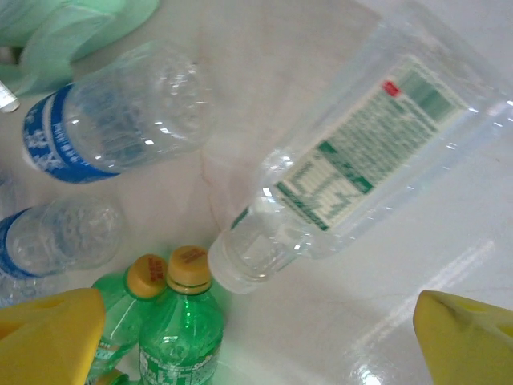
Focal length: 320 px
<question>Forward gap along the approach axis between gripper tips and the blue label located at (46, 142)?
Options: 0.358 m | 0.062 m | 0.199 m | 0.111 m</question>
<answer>0.111 m</answer>
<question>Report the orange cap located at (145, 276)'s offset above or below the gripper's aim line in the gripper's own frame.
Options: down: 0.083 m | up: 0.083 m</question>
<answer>down: 0.083 m</answer>
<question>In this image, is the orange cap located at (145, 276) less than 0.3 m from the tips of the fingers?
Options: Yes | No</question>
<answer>Yes</answer>
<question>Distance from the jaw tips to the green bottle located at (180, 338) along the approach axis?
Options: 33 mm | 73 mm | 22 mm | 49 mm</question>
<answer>73 mm</answer>
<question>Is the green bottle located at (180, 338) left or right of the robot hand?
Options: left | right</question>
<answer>left</answer>
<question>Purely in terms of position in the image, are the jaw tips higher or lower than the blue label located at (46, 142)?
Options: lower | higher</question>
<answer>lower</answer>
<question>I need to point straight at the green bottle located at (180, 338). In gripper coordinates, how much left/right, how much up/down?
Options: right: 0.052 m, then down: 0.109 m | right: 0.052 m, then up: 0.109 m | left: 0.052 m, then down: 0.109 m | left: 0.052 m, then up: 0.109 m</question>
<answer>left: 0.052 m, then down: 0.109 m</answer>
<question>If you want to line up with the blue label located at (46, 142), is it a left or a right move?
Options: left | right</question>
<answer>left</answer>
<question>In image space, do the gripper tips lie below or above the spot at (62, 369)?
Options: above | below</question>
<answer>above</answer>
